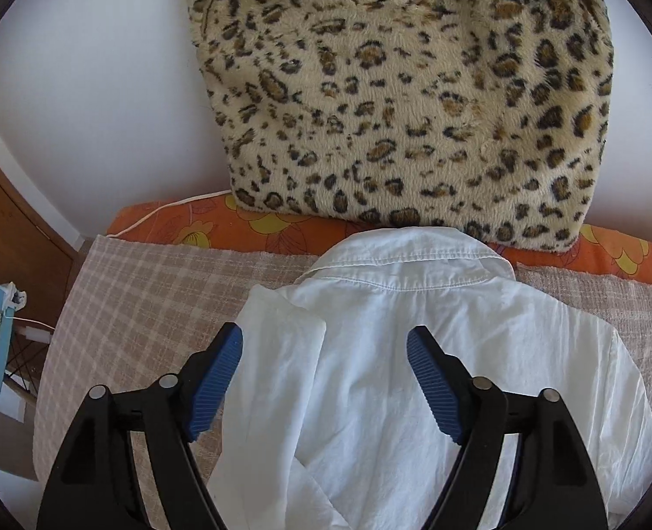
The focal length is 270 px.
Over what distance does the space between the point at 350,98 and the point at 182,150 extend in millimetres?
272

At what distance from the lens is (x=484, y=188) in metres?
0.167

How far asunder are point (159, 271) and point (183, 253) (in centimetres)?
3.6

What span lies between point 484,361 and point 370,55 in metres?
0.212

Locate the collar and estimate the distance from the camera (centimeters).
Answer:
(412, 262), 18.2 centimeters

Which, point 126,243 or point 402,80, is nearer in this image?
point 402,80

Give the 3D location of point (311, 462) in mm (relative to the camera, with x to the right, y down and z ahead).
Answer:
(-8, 113, 123)

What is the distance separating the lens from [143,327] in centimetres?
21.7

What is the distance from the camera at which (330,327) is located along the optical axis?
6.44 inches

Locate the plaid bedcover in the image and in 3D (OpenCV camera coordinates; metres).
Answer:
(138, 297), at (-0.204, 0.036, 0.240)

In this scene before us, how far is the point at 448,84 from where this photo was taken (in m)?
0.134

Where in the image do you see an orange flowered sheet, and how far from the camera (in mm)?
(233,227), 269 mm

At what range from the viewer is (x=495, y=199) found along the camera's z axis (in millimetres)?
166

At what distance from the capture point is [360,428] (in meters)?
0.131

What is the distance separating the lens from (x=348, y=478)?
116 mm

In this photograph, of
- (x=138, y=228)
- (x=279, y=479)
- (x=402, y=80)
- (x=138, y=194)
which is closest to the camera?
(x=279, y=479)

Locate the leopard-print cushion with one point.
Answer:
(407, 106)

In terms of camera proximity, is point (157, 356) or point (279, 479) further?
point (157, 356)

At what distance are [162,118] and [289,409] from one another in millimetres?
374

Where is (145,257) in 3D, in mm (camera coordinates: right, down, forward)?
(-220, -8, 273)

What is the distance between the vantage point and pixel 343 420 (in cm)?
13.5
